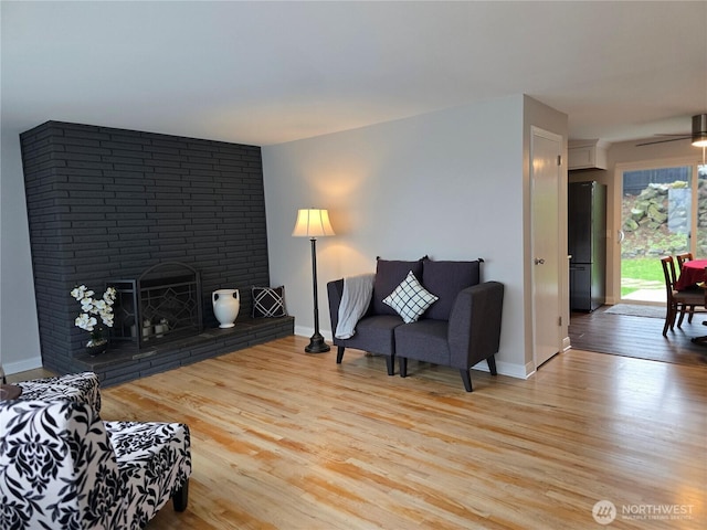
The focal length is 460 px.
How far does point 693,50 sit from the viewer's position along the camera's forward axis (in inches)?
109

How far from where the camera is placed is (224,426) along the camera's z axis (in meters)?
3.10

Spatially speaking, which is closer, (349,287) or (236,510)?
(236,510)

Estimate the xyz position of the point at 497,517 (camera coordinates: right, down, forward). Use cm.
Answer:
(65, 113, 205)

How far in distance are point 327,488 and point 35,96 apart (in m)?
3.34

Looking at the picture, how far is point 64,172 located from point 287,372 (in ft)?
8.83

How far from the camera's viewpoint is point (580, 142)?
6352mm

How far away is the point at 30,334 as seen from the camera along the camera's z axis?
463 centimetres

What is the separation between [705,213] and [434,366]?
15.4 ft

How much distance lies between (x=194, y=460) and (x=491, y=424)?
1.85m

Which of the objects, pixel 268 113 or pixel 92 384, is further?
pixel 268 113

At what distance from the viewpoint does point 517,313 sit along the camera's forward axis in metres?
3.84

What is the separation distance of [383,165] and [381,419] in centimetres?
255

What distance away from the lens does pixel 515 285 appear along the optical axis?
3.83 m

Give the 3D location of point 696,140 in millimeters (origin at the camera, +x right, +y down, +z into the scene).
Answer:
(3642, -1320, 4844)

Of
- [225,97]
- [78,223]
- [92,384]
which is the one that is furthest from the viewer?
[78,223]

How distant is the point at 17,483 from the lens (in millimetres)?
1487

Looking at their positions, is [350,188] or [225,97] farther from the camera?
[350,188]

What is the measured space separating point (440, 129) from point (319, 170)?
156 centimetres

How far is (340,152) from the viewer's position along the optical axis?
4.96 meters

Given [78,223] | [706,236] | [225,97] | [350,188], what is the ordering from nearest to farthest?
[225,97] < [78,223] < [350,188] < [706,236]

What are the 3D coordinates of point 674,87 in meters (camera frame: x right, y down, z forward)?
(2.56, -1.41, 3.64)

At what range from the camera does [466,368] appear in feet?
11.4
